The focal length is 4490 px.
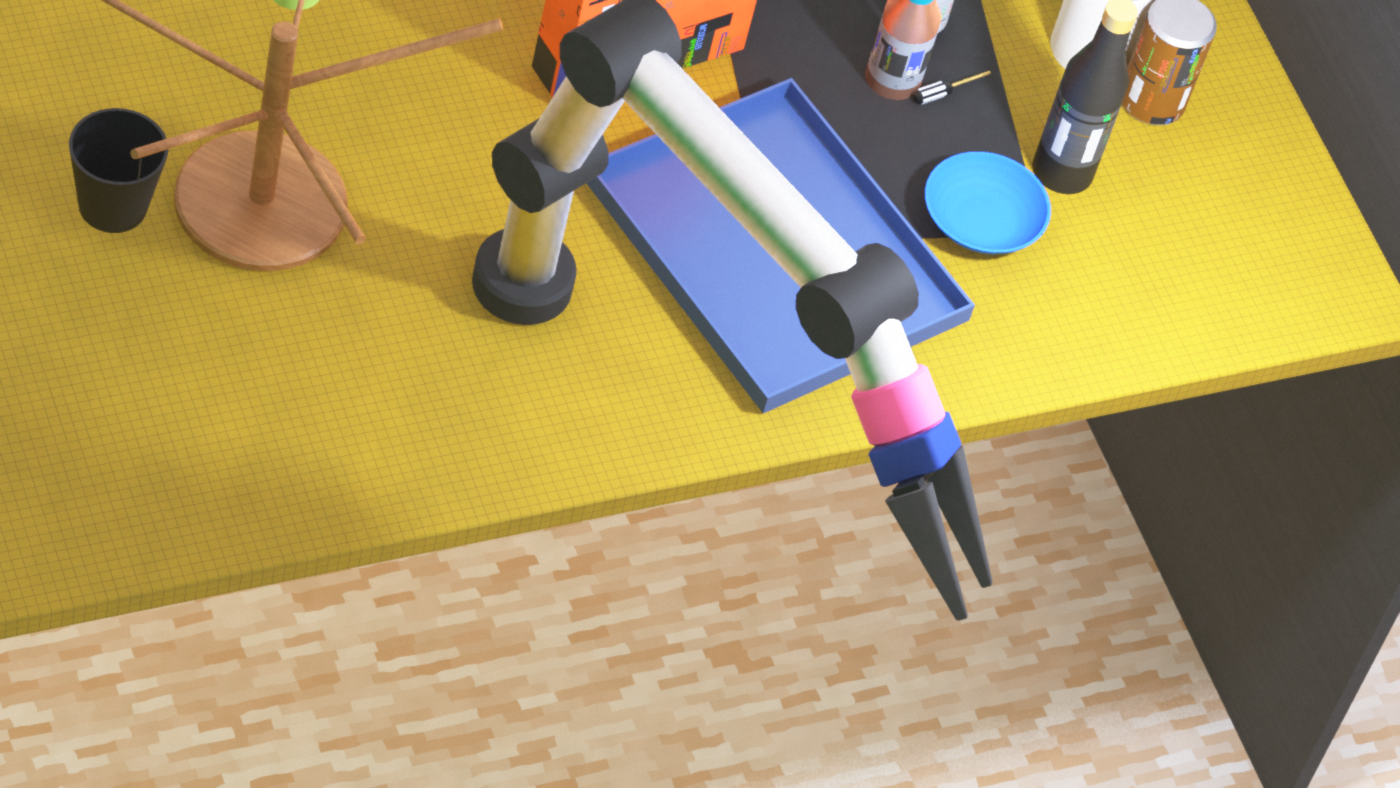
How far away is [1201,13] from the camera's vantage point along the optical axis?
4.220m

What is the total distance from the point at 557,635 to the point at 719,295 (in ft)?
3.093

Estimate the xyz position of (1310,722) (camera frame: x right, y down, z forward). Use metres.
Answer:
(0.657, 0.353, 4.828)

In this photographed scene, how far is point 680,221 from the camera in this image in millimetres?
4118

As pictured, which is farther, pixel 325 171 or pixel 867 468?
pixel 867 468

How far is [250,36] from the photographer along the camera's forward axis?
13.678ft

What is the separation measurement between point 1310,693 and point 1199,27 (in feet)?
3.014

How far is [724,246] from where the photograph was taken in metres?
4.109

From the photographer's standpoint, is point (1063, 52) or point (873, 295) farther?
point (1063, 52)

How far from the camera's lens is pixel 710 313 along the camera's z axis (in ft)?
13.321

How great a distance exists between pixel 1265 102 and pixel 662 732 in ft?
3.383

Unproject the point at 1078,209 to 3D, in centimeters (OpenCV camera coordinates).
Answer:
(35.5, -17.3, 421.3)

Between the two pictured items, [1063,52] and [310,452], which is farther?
[1063,52]

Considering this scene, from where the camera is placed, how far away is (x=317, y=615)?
4893 mm

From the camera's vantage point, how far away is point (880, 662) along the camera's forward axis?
4.981 metres

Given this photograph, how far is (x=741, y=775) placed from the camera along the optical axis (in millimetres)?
4862

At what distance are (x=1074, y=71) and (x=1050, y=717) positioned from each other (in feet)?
3.553
